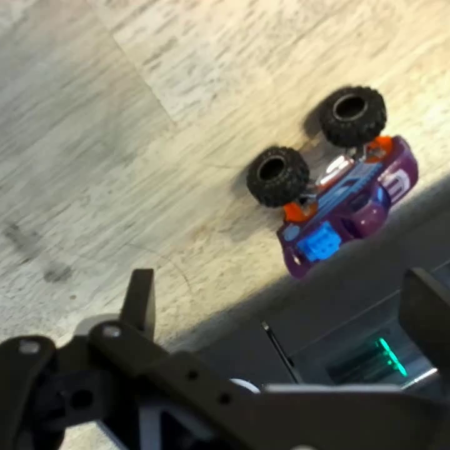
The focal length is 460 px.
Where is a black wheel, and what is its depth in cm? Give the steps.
Location: (277, 179)
Edge pixels: (256, 199), (300, 155)
Apparent size = √((300 − 256)² + (199 − 155)²) = 62 px
Physical size ≈ 2.8 cm
Distance from the camera = focal length × physical size / apparent size = 460 × 2.8 / 62 = 20.8 cm
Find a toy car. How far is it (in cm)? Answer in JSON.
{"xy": [338, 204], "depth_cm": 20.2}
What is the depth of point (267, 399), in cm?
8.3
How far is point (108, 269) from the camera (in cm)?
23.1
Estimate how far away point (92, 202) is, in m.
0.201
